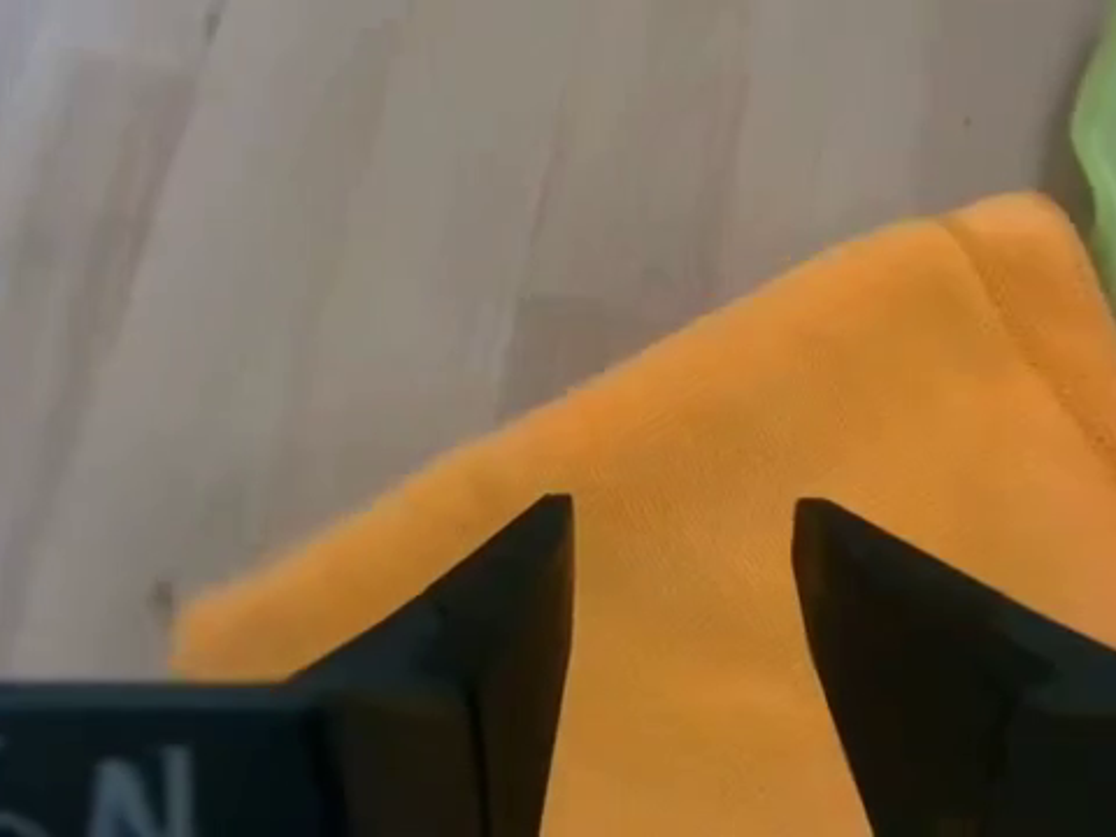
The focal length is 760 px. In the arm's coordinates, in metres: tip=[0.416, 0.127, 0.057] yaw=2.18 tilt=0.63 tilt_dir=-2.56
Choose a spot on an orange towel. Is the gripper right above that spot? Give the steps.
Orange towel: at (907, 387)
Spot straight below the gripper: (653, 572)
Gap right in the image ~ 0.055 m
Gap up in the image ~ 0.039 m
Image right, in the arm's axes = (cos(yaw), sin(yaw)) = (cos(2.18), sin(2.18)) = (-0.572, 0.820)
Image up, in the arm's axes = (-sin(yaw), cos(yaw)) = (-0.820, -0.572)
Move = gap right * image right + gap up * image up = 0.055 * (-0.572, 0.820) + 0.039 * (-0.820, -0.572) = (-0.063, 0.023) m
New position = tip + move = (0.416, 0.127) + (-0.063, 0.023) = (0.353, 0.150) m
Length of the move = sqrt((-0.063)**2 + 0.023**2) = 0.067 m
Lined up (within 0.02 m)? 0.067 >= 0.02, so no
